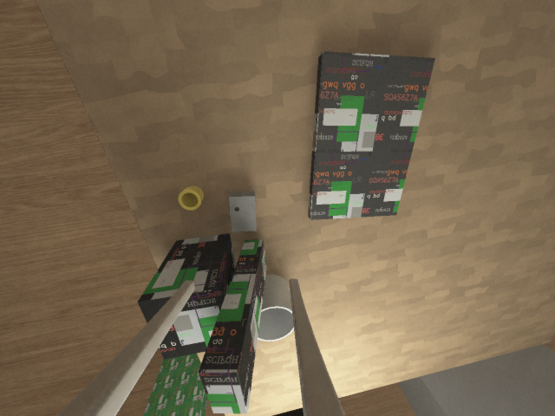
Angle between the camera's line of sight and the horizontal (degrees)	67
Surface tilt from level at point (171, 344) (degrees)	0
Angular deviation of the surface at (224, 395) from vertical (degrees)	80
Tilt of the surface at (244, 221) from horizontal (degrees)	0
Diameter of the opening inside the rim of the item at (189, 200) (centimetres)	2
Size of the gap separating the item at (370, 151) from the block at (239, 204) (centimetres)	9
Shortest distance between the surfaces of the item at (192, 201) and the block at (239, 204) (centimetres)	4
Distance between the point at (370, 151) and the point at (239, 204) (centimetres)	22
